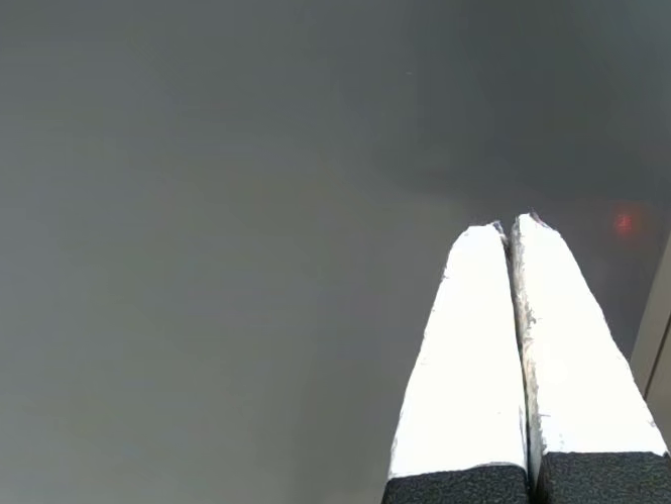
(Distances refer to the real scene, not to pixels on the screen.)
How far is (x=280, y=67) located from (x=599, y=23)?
0.11 m

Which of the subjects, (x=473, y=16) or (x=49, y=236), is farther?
(x=49, y=236)

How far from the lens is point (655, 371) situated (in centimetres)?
44.1

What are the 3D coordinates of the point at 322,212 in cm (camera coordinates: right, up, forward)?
(-0.4, 1.6, 27.9)

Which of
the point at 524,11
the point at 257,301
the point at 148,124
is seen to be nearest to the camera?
the point at 524,11

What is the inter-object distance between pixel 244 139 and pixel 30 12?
0.08 metres

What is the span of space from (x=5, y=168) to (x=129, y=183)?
0.164 ft

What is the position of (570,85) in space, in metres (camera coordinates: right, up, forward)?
(0.083, 0.059, 0.223)

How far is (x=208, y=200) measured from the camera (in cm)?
28.4

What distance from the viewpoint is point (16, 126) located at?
277mm

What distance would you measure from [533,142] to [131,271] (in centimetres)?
19.1

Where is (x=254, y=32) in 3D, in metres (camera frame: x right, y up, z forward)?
(-0.026, 0.074, 0.232)

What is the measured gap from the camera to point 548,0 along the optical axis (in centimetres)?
20.6

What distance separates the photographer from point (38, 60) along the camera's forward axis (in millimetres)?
256

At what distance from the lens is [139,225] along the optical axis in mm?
300

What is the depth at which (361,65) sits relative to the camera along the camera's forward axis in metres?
0.23

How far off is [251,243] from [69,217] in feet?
0.26

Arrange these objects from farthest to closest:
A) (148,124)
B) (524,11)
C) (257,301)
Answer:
(257,301), (148,124), (524,11)

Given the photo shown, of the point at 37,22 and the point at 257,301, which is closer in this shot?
the point at 37,22

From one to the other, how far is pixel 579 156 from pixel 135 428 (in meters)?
0.31

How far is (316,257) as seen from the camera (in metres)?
0.30

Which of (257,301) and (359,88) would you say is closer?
(359,88)

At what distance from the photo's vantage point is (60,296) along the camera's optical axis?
0.34 meters
